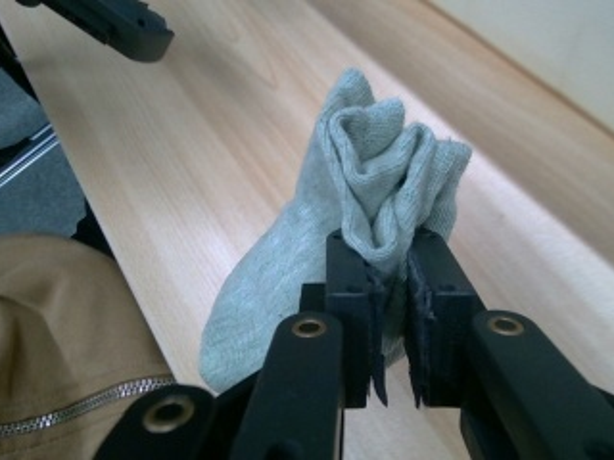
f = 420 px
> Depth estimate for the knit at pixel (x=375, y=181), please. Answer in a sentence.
The distance from the camera to the knit at pixel (x=375, y=181) is 8.8 cm.
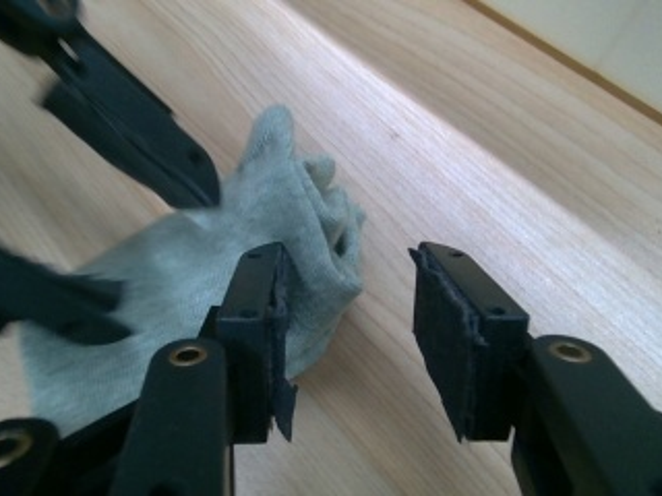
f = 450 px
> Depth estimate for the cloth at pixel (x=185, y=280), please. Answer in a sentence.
The distance from the camera to the cloth at pixel (x=185, y=280) is 9.5 cm.
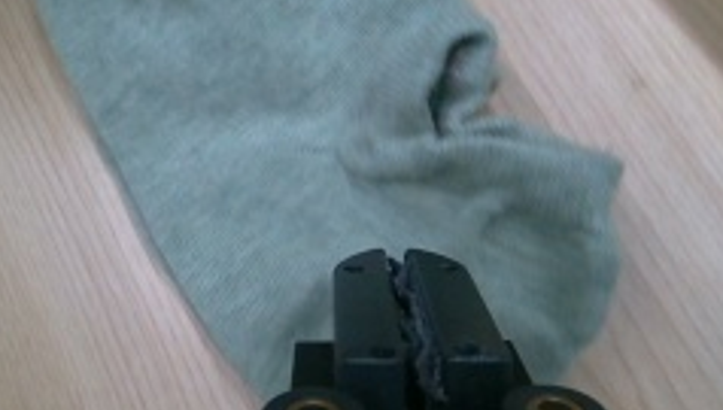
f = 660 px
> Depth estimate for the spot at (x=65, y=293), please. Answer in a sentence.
The distance from the camera to the spot at (x=65, y=293) is 14.6 cm.
